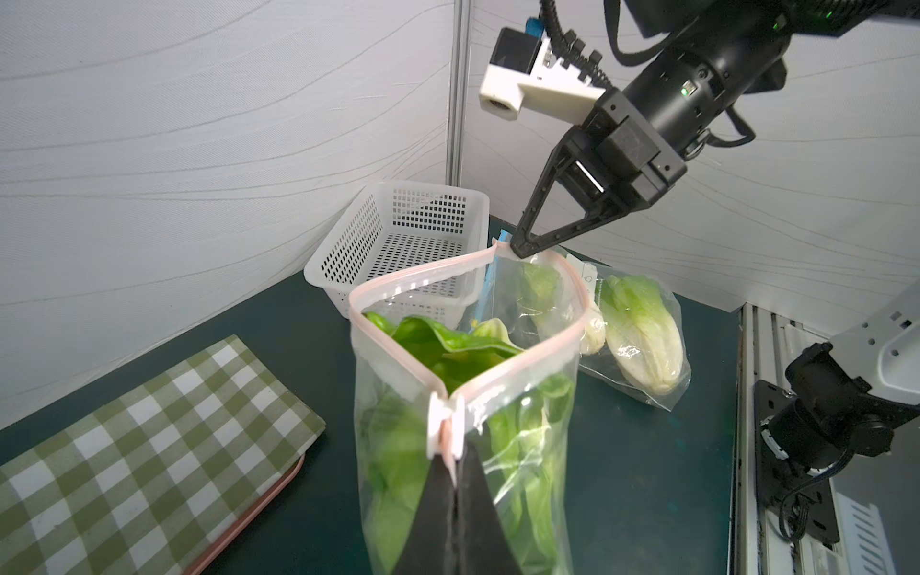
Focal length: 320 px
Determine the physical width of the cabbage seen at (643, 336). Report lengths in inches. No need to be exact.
Approx. 4 in.
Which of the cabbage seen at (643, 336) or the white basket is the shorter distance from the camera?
The cabbage.
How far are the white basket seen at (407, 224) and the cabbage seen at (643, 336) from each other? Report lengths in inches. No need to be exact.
Approx. 21 in.
